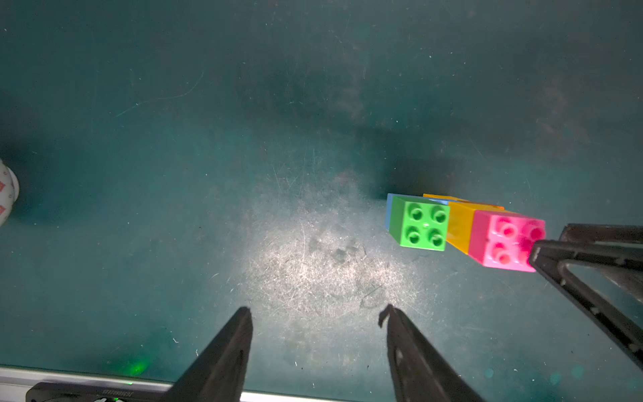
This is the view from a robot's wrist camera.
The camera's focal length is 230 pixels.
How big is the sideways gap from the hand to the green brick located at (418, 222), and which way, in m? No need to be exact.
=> Seen from the wrist camera, the green brick located at (418, 222) is offset from the fingertips by 0.08 metres right.
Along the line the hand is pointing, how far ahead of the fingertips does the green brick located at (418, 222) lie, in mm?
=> Projected onto the approach axis, the distance from the fingertips to the green brick located at (418, 222) comes to 94 millimetres.
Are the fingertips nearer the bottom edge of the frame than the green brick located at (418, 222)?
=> Yes.
